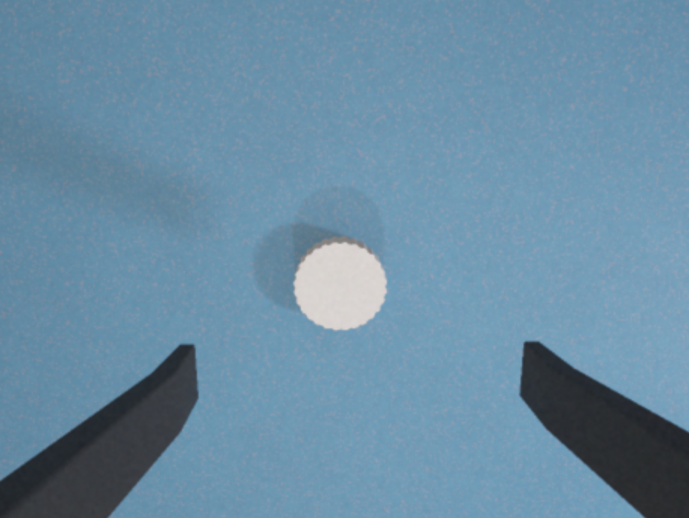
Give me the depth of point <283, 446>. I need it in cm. 25.6 centimetres
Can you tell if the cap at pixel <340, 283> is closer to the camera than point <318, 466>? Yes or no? yes
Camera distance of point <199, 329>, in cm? 23.6 centimetres
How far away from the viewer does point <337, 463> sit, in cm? 25.9 centimetres
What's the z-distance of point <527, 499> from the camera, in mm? 269 millimetres
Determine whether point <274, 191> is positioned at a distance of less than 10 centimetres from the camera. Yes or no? no
